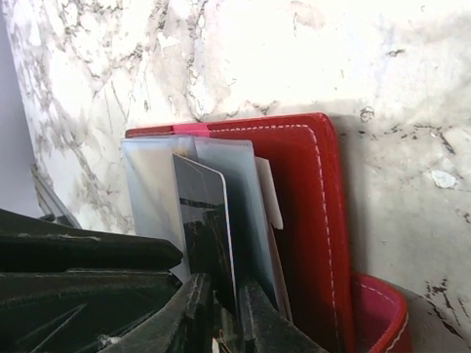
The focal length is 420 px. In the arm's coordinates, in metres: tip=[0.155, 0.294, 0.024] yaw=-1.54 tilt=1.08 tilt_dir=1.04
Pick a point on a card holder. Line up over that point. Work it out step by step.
Card holder: pixel (348, 306)
Spot straight below the gripper: (225, 284)
Gap right in the image ≈ 0.047 m
Gap up in the image ≈ 0.013 m (measured in the arm's xy plane; from this camera angle, the point appears below the landing spot)
Image right, in the arm's axes = (cos(yaw), sin(yaw)) = (cos(-1.54), sin(-1.54)) = (0.031, -1.000)
Image up, in the arm's axes = (-sin(yaw), cos(yaw)) = (1.000, 0.031)
Move = gap right × image right + gap up × image up = 0.047 × (0.031, -1.000) + 0.013 × (1.000, 0.031) = (0.014, -0.047) m
New position = tip + move = (0.155, 0.294) + (0.014, -0.047) = (0.169, 0.247) m
Distance to move = √(0.014² + (-0.047)²) = 0.049 m
Lined up before the move (within 0.02 m)? 0.049 ≥ 0.02, so no
